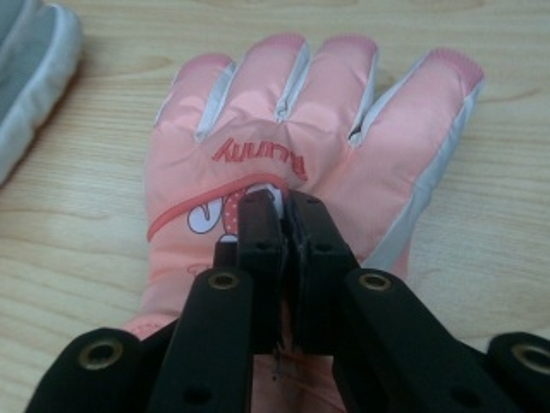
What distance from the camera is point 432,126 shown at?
11.5 centimetres

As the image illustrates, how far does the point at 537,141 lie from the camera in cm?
17.5

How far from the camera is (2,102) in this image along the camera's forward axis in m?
0.155

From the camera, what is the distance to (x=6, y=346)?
5.28 inches

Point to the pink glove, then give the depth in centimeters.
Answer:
(289, 181), 11.3 centimeters

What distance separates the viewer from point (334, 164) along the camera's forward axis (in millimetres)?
119

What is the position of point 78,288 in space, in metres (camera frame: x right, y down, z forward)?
(-0.080, 0.033, 0.144)

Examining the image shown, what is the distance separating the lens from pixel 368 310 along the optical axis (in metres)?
0.064

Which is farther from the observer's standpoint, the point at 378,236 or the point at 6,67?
the point at 6,67

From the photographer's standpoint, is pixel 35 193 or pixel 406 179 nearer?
pixel 406 179

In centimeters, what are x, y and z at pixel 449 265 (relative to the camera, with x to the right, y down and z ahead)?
(6.7, 2.3, 15.0)

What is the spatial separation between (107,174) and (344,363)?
0.139 m

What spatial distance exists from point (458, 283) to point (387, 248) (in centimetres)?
5.4

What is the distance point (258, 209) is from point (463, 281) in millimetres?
97

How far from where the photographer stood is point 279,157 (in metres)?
0.111

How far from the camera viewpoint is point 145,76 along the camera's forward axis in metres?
0.195
